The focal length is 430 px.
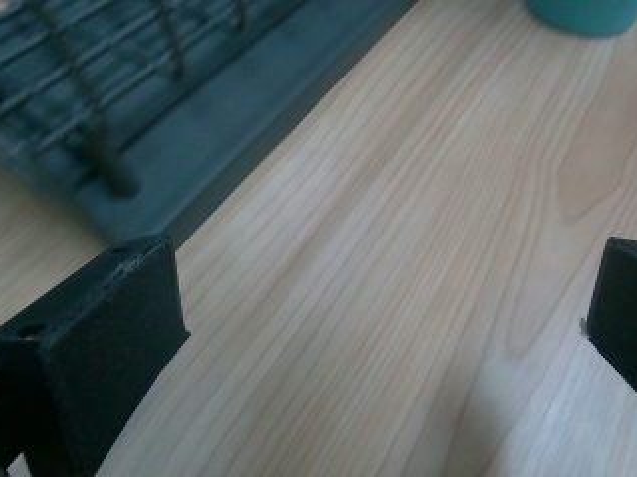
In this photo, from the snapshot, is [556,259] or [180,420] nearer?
[180,420]

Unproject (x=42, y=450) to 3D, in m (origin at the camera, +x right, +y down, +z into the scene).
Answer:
(-0.037, 0.029, 0.061)

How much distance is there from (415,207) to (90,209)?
0.106 metres

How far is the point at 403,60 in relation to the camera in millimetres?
202

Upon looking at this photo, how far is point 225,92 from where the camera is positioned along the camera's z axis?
0.531ft

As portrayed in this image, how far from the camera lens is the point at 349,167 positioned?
16.7 centimetres

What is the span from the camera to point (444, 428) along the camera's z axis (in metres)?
0.118

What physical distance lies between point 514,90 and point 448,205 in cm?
7.6

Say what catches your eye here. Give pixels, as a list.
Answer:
- teal cup (588,10)
- rack (112,110)

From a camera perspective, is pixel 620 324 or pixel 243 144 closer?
pixel 620 324

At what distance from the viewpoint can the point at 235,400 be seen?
0.125 metres

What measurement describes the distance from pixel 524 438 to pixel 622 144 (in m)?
0.129

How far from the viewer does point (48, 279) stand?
0.476 feet

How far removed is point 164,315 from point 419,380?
77 millimetres

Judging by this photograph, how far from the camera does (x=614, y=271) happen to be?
79mm

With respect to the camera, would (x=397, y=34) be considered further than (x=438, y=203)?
Yes

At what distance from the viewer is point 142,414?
12.3cm

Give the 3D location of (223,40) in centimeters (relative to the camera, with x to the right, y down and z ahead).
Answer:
(-3.7, -7.8, 17.3)
